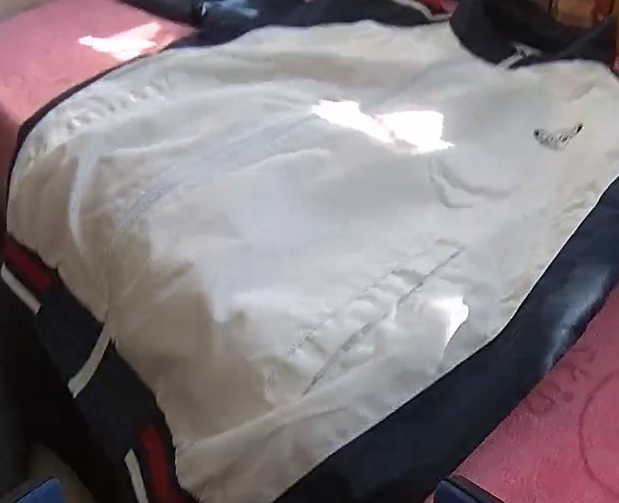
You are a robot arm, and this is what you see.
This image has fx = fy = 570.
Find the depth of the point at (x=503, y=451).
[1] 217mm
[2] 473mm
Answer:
1
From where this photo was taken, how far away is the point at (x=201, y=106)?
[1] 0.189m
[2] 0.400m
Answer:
2
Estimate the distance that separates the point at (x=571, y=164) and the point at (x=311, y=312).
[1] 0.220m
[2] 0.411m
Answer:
1
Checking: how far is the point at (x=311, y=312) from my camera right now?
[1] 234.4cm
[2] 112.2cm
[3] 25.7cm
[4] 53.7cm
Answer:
3
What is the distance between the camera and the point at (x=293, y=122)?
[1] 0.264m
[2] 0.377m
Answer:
2
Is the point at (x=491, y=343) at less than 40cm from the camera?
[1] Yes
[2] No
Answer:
1
